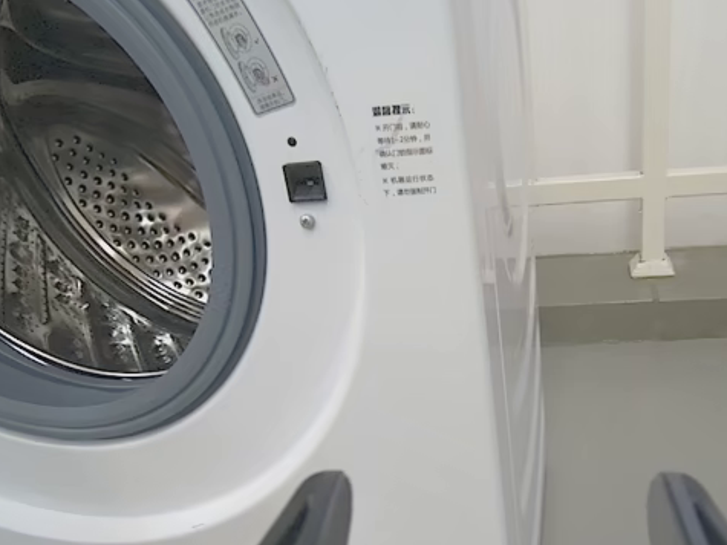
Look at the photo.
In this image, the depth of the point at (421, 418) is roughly 17.4 in.
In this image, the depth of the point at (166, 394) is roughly 19.7 in.
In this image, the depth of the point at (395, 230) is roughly 15.8 in.
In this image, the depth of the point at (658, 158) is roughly 42.9 in.
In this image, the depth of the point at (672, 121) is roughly 44.6 in.
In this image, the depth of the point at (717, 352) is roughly 41.9 in.
